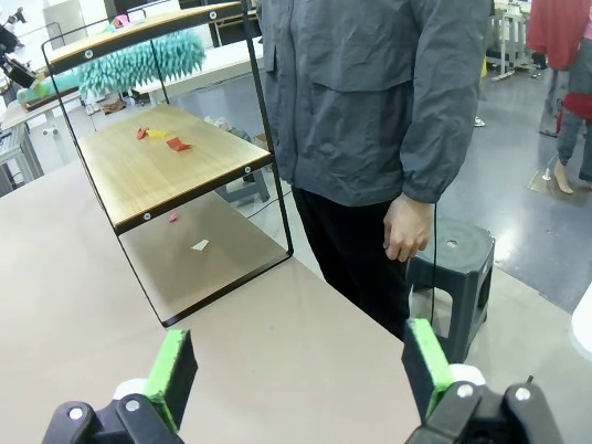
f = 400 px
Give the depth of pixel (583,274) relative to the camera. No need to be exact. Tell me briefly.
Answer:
Close to 139 cm.
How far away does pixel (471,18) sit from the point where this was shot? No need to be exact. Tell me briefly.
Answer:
The camera is 43 cm from pixel (471,18).
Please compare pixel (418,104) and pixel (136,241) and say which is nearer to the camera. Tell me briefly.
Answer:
Going with pixel (418,104).
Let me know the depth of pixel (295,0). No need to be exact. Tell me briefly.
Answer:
Maybe 58 cm.
